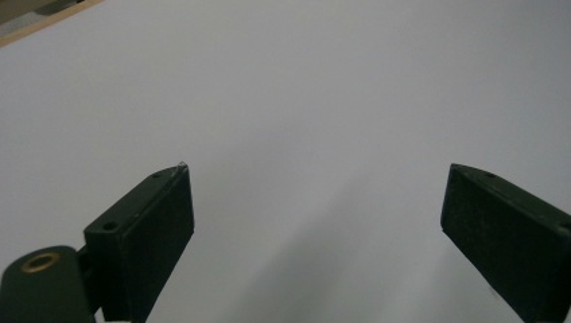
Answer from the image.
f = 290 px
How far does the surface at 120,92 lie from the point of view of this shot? roughly 24.5 cm
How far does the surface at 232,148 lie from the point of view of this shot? roughly 19.5 cm
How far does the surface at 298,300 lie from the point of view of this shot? roughly 13.6 cm
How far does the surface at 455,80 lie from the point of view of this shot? roughly 21.1 cm
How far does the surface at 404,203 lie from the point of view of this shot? roughly 15.9 cm
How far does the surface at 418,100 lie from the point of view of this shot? roughly 20.4 cm
